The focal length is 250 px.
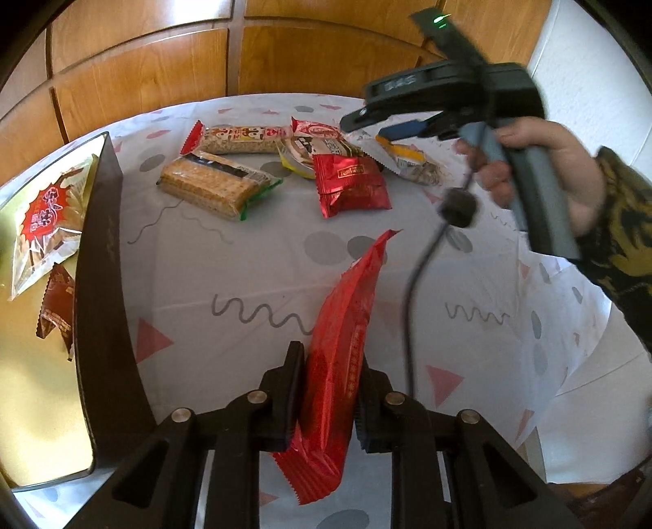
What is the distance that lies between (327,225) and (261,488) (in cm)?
17.6

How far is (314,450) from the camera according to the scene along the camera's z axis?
0.070 m

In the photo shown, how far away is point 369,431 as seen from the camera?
0.066 metres

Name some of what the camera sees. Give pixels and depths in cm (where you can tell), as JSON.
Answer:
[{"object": "long red snack packet", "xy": [346, 326], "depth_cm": 9.1}, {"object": "dark wall", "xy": [102, 285]}, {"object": "cracker pack", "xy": [212, 187], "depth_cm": 16.0}, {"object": "square red packet", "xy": [351, 187], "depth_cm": 18.2}, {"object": "gold box", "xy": [37, 366]}, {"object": "long red-ended bar", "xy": [241, 136], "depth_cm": 20.5}]

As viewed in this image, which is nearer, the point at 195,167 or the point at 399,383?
the point at 399,383

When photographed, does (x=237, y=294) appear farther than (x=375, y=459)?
Yes

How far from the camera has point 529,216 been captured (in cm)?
12.3

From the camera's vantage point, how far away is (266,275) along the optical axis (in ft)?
0.494

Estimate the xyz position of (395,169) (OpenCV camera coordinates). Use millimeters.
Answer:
(71, -112, 222)

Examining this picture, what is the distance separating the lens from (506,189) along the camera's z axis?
0.432 feet

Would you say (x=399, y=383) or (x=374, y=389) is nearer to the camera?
(x=374, y=389)

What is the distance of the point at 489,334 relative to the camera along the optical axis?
0.517 feet

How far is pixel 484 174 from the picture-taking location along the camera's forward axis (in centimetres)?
14.0

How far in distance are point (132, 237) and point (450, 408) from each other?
0.246m

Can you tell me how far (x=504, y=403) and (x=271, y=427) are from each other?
0.535ft

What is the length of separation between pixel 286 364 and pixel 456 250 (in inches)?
7.19

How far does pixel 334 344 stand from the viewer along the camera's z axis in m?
0.088

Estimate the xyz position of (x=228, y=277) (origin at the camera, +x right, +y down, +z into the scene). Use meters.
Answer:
(-0.058, -0.004, 0.144)
